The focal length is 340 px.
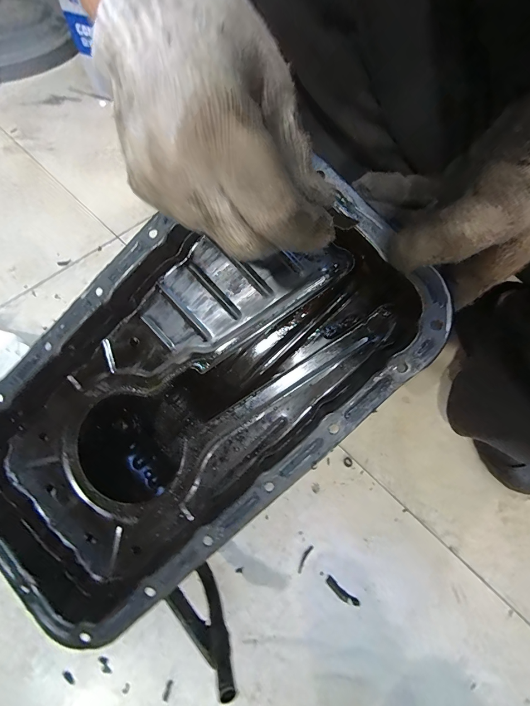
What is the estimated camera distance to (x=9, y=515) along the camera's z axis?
28.9 centimetres

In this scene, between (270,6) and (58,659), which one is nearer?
(270,6)

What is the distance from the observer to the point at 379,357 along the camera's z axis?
0.792 ft

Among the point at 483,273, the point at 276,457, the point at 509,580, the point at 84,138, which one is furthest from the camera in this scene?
the point at 84,138

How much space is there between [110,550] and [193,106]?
1.080ft

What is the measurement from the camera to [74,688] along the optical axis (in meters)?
0.317

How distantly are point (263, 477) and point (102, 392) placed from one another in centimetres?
16.1

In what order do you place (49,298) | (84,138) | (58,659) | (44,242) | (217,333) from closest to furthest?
(217,333) → (58,659) → (49,298) → (44,242) → (84,138)

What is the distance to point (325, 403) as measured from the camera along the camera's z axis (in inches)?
9.89

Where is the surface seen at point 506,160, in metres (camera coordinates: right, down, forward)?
(0.115, -0.091, 0.160)

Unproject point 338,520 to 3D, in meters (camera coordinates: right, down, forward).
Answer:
(0.084, 0.192, 0.386)

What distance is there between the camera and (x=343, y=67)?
32.0 centimetres

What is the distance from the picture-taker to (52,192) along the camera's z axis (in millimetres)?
613

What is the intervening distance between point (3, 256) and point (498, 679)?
83.0 centimetres

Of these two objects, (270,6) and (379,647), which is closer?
(270,6)

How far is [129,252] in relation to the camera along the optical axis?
0.251m

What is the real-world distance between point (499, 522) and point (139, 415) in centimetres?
43.9

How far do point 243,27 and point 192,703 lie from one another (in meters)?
0.492

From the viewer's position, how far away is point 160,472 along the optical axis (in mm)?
395

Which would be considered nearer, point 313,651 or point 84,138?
point 313,651

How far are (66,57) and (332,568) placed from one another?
3.789 ft

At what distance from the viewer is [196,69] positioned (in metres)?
0.124

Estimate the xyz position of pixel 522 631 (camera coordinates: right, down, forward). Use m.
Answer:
(0.266, 0.288, 0.347)
